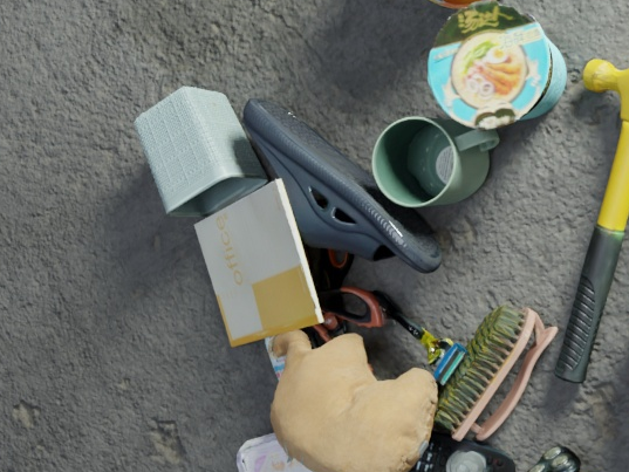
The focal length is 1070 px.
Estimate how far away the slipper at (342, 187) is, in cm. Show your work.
Edges: (242, 112), (439, 267)
Physical span across the line of sight ≈ 25.0 cm
Span in pixels = sqrt((439 - 242)^2 + (267 - 112)^2) = 251 px
Depth = focal length * physical span / span in pixels = 1070 * 25.0 / 251 = 106.6 cm
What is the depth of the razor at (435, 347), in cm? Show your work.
Edges: (376, 291), (446, 383)
Physical span across the line of sight ≈ 11.7 cm
Span in pixels = sqrt((446 - 376)^2 + (383 - 291)^2) = 116 px
Depth = focal length * physical span / span in pixels = 1070 * 11.7 / 116 = 107.9 cm
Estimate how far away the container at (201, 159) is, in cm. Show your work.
Edges: (166, 97), (223, 208)
Physical span across the line of sight ≈ 13.2 cm
Span in pixels = sqrt((223 - 166)^2 + (208 - 97)^2) = 125 px
Depth = focal length * physical span / span in pixels = 1070 * 13.2 / 125 = 113.0 cm
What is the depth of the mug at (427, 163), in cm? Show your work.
Edges: (371, 162), (490, 162)
Physical span across the line of sight ≈ 11.3 cm
Span in pixels = 490 - 371 = 119 px
Depth = focal length * physical span / span in pixels = 1070 * 11.3 / 119 = 101.6 cm
